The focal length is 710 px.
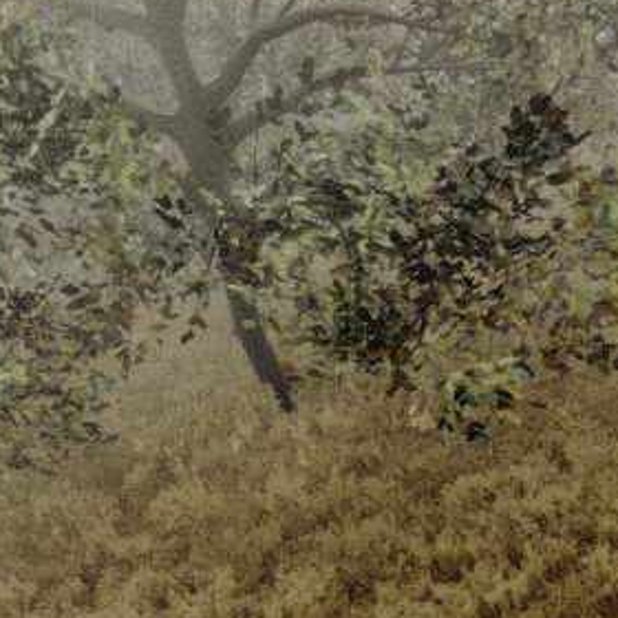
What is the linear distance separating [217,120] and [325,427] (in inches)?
145

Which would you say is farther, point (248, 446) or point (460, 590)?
point (248, 446)

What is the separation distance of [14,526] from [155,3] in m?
6.53

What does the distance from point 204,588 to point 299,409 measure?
3352mm

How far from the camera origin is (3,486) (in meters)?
10.5

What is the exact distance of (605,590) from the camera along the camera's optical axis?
4.78 meters

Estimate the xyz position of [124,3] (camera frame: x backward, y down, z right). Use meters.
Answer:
(-18.57, -6.45, -3.83)

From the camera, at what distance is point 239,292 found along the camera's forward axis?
623cm

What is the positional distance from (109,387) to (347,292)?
10.4ft

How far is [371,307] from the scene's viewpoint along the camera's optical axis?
24.4ft

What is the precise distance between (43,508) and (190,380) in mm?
4996

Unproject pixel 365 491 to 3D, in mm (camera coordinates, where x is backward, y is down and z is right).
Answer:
(-7053, 1869, 565)

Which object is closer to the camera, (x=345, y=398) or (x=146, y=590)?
(x=146, y=590)

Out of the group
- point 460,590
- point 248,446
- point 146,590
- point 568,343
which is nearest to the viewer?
point 460,590

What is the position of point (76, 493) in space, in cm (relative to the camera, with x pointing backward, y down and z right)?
(-936, 241, -291)

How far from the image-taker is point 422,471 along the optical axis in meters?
7.83

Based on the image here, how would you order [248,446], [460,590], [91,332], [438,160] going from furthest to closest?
[248,446] > [91,332] > [438,160] > [460,590]

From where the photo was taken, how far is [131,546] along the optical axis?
8.43 metres

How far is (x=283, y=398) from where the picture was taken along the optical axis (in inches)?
428

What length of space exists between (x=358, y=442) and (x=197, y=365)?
21.8 ft

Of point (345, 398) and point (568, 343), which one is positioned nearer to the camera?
point (568, 343)

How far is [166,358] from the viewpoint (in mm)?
14901

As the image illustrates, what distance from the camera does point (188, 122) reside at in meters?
9.87
